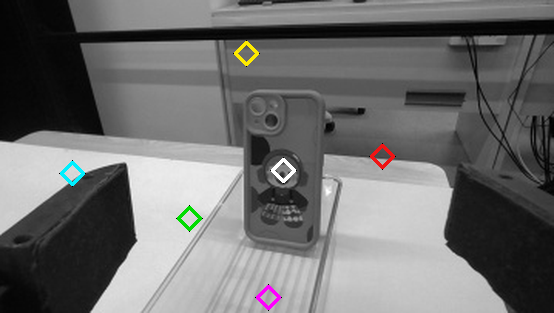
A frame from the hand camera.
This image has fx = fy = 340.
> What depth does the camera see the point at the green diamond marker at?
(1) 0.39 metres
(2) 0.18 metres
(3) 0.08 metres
(1) 0.39 metres
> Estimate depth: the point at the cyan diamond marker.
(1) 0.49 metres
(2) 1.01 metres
(1) 0.49 metres
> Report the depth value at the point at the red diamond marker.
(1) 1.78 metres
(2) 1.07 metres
(1) 1.78 metres
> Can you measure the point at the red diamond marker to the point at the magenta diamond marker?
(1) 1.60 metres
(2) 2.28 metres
(1) 1.60 metres
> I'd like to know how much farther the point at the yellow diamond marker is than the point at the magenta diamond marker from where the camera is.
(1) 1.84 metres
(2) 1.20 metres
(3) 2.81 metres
(2) 1.20 metres
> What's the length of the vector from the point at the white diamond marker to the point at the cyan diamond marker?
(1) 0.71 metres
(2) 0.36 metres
(2) 0.36 metres
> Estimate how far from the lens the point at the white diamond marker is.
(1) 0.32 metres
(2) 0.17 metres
(1) 0.32 metres
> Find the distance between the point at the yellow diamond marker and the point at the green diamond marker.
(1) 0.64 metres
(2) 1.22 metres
(2) 1.22 metres
